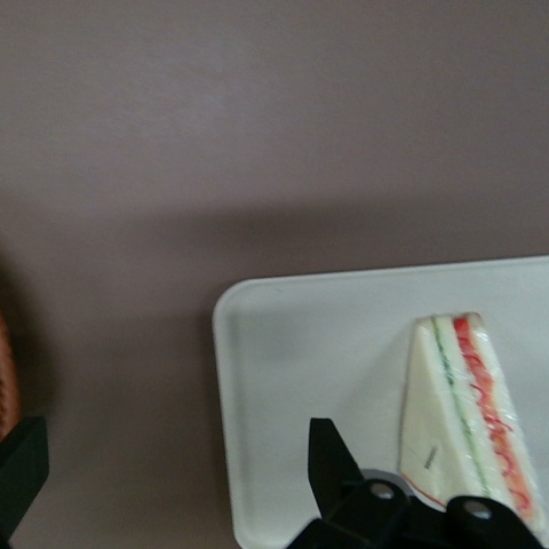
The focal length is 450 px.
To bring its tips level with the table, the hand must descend 185 millimetres.
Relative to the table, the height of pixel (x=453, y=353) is 24 millimetres.
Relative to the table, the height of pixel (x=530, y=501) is 94 millimetres.
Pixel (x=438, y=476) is 54 millimetres above the table.
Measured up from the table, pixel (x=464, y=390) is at 44 millimetres.
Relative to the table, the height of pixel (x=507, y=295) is 0 millimetres.
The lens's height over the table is 329 millimetres.
